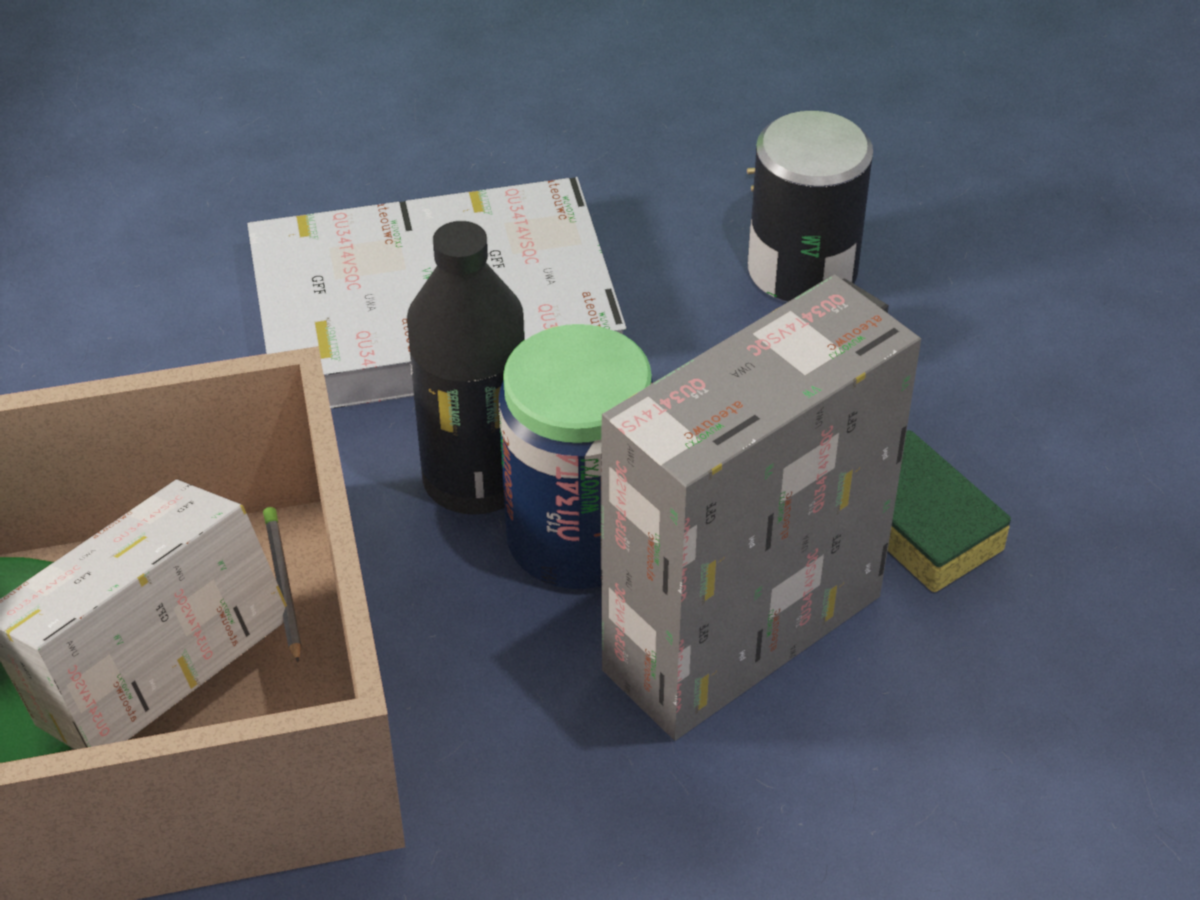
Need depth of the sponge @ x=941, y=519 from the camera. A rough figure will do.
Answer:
Somewhere near 1175 millimetres.
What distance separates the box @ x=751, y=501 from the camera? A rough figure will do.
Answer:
I'd say 1002 millimetres.
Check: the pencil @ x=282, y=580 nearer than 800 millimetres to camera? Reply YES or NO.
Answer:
NO
